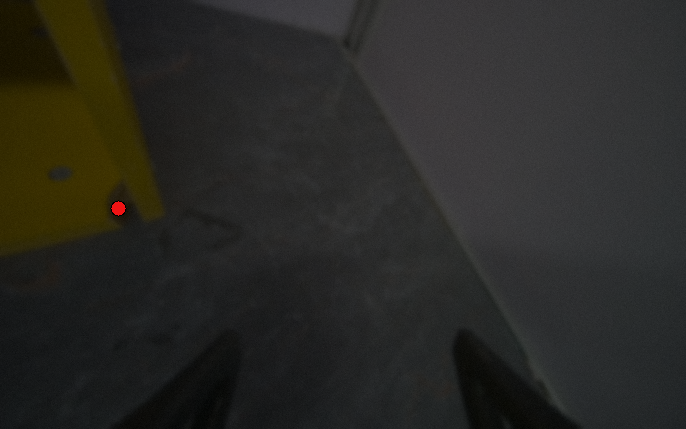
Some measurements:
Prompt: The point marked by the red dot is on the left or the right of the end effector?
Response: left

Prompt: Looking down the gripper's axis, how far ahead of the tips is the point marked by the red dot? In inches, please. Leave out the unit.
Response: 2.8

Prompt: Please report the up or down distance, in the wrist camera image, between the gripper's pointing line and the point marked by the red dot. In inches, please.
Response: up 0.8

